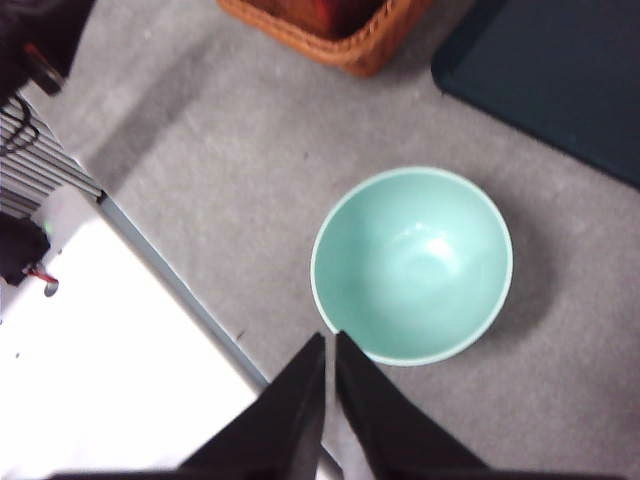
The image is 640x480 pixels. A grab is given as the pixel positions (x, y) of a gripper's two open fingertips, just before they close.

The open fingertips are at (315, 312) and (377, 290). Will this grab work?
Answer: Yes

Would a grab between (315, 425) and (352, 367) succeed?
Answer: No

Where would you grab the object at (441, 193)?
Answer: [[358, 375], [413, 290]]

